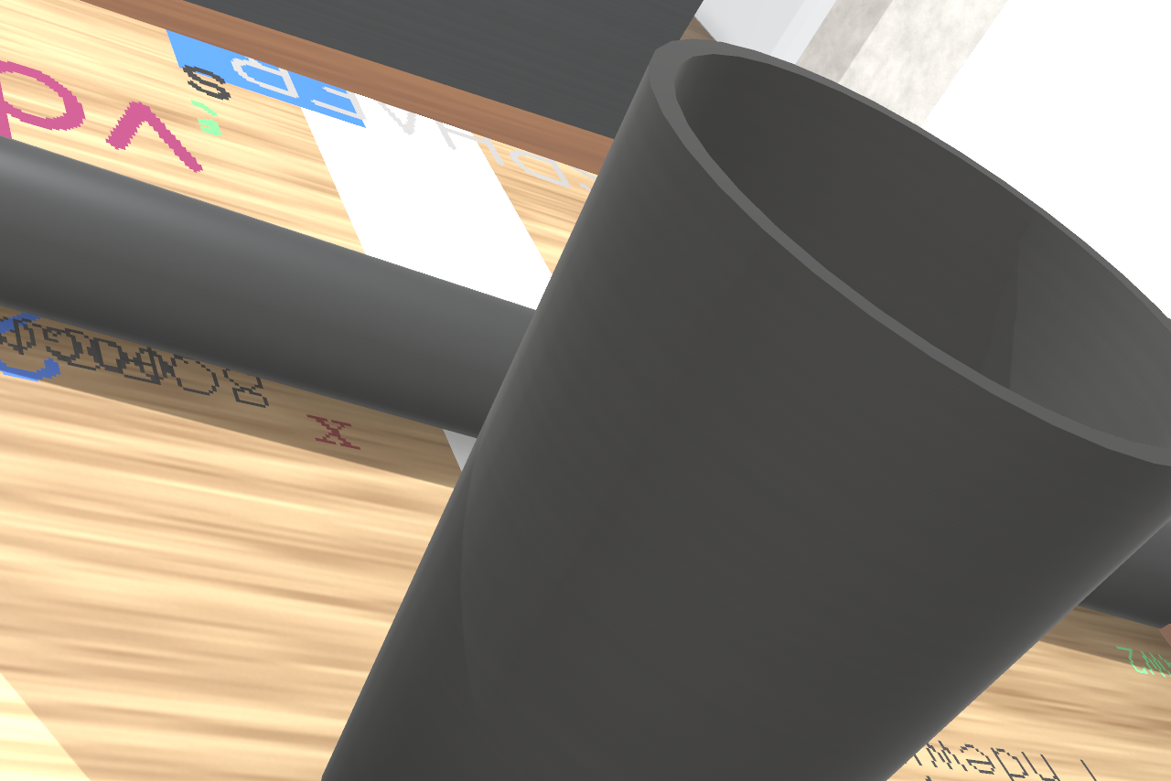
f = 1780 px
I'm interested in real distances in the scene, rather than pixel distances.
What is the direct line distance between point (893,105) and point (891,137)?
roughly 3671 mm
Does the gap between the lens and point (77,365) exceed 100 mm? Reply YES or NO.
YES.
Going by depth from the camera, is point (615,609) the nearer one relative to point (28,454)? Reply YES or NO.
YES.
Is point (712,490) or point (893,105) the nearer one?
Pretty sure it's point (712,490).
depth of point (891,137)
Around 219 mm.
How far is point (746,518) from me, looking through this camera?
169 mm, roughly.
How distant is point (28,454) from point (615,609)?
Roughly 109 mm.
